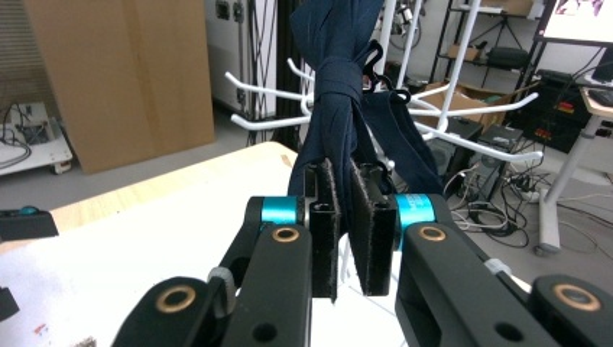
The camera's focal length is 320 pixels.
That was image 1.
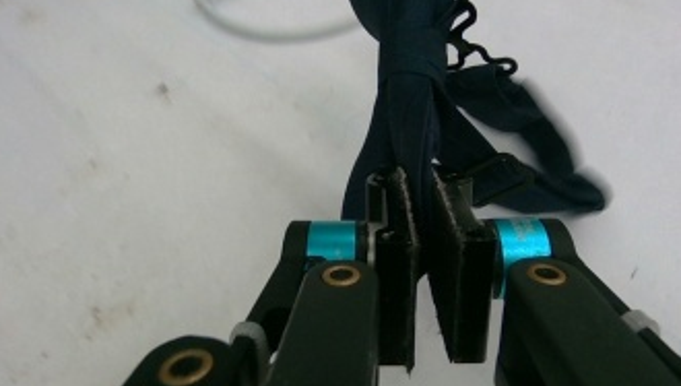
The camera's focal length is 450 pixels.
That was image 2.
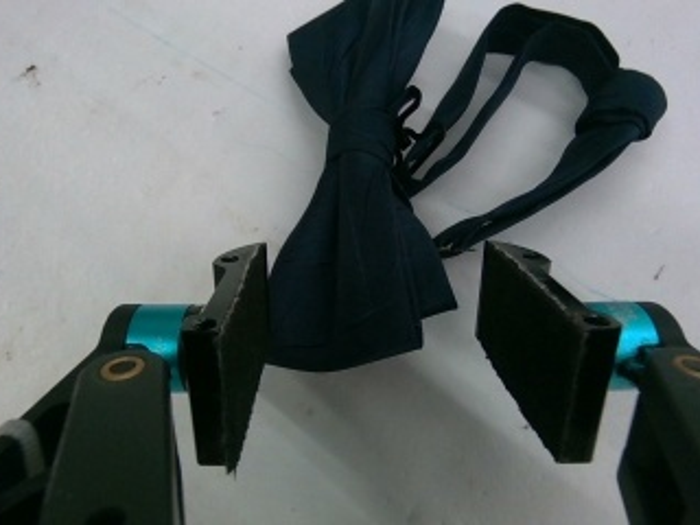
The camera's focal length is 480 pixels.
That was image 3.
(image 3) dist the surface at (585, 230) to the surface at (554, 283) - 57 mm
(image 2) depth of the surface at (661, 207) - 161 mm
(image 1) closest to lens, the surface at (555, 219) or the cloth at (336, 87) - The cloth at (336, 87)
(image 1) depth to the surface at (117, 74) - 1594 mm
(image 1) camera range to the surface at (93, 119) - 1610 mm
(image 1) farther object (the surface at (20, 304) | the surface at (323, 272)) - The surface at (20, 304)
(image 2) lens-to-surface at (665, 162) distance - 170 mm
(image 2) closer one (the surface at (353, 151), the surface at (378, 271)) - The surface at (378, 271)
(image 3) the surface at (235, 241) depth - 143 mm
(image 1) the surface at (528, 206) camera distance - 1632 mm
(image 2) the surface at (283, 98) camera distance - 219 mm
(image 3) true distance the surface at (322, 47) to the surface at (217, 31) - 50 mm
